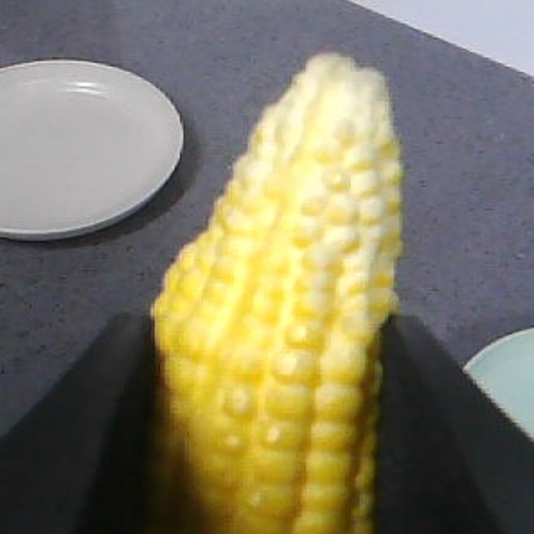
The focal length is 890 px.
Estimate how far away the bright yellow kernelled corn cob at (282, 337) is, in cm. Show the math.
Actual size ≈ 2.7 cm
Edges: (157, 333), (378, 341)
Size in the image = √((378 − 157)² + (341 − 333)²) = 221 px
Depth = focal length × actual size / size in the image = 890 × 2.7 / 221 = 10.9 cm
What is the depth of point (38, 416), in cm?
8.8
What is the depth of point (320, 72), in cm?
11.6
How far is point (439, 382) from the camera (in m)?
0.093
